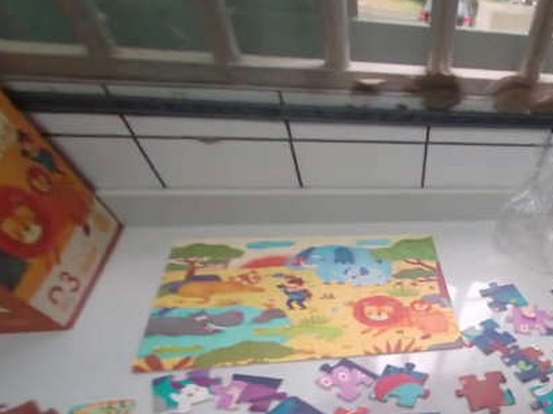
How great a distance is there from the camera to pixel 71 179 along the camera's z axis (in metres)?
0.57

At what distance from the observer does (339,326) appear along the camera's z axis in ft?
1.46

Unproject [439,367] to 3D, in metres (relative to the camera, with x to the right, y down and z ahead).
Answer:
(0.141, 0.197, 0.373)

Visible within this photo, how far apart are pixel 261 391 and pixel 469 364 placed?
198 mm

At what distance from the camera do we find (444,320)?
0.43 metres

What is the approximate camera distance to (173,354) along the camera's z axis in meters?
0.45

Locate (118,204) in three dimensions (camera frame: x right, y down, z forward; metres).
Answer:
(-0.170, 0.007, 0.640)

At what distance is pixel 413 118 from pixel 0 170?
36.7 cm

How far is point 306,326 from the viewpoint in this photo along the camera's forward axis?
0.45 m

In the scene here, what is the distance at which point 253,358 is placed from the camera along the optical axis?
1.392ft

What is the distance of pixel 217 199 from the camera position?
24.96 inches

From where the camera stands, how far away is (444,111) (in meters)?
0.51

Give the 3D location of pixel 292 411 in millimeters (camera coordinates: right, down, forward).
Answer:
(0, 230, 361)

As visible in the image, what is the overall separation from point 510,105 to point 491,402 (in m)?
0.42

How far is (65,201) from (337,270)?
0.27 meters

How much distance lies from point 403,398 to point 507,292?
0.21 meters

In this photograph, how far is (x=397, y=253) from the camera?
54.5cm

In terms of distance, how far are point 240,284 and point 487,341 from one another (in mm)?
284
